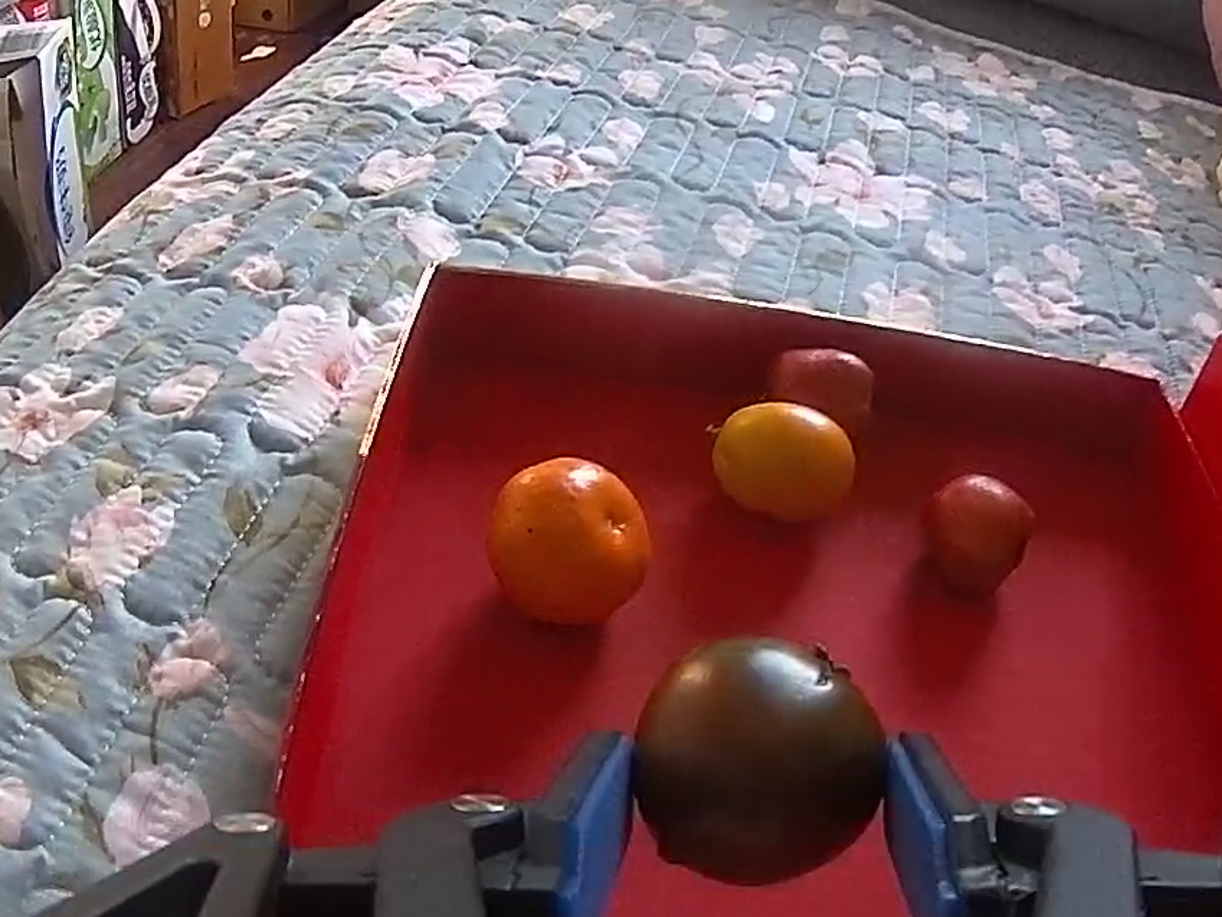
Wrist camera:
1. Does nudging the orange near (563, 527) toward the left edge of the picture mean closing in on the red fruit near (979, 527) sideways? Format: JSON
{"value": "no"}
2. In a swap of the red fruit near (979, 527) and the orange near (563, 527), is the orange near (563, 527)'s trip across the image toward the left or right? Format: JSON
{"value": "right"}
